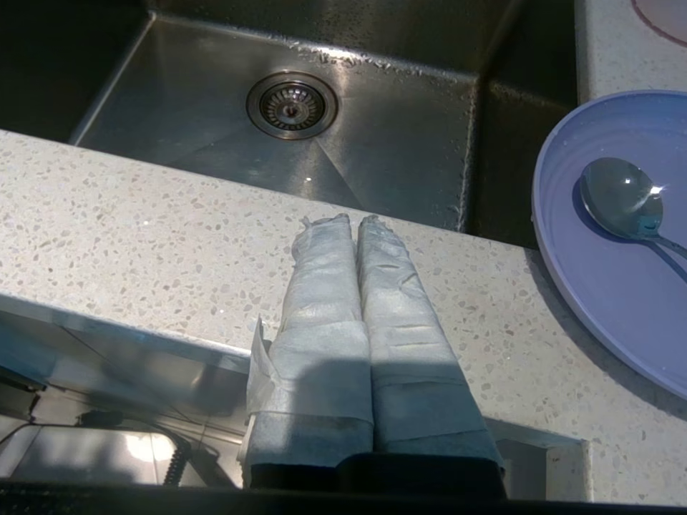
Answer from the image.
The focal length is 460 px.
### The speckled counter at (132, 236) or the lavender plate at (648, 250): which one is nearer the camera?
speckled counter

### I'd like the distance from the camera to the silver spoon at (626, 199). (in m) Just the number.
0.268

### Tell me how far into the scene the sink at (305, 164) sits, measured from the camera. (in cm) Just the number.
50.1

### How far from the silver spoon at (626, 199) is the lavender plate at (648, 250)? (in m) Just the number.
0.030

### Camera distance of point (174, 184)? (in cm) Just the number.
24.5

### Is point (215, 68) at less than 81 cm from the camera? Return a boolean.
True

